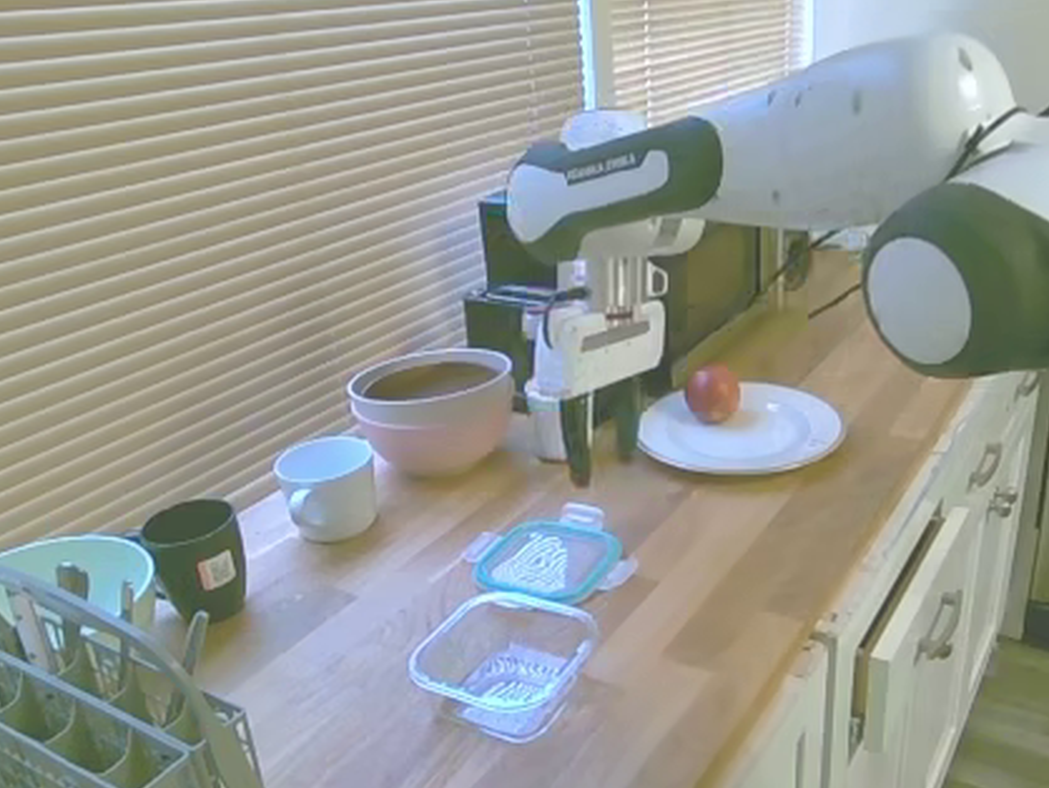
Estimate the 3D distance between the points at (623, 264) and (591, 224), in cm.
17.2
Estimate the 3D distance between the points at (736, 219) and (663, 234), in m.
0.159
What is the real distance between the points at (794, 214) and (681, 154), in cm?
8.6
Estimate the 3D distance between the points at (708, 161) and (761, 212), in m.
0.049
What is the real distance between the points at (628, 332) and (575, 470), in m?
0.149
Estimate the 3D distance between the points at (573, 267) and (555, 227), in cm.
14.5
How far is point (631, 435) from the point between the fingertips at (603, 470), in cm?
5.0
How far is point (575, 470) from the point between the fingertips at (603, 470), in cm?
5.1
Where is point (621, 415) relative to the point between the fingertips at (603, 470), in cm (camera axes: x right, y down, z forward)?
1.8, -5.7, 2.0
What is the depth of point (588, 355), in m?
0.933
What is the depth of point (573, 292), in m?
0.924
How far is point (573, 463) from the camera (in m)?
0.976
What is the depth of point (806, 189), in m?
0.632
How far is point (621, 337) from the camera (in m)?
0.985
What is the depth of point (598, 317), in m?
0.938
